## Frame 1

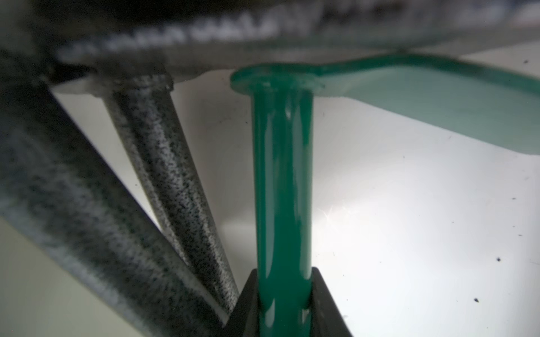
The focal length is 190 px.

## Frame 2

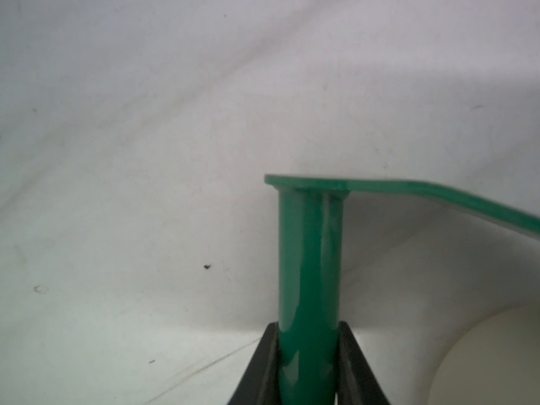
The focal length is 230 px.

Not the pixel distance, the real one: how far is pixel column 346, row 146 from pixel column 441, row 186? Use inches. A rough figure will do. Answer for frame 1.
2 inches
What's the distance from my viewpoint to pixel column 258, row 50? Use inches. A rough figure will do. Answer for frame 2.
3 inches
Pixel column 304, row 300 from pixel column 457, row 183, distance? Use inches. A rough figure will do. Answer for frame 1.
4 inches
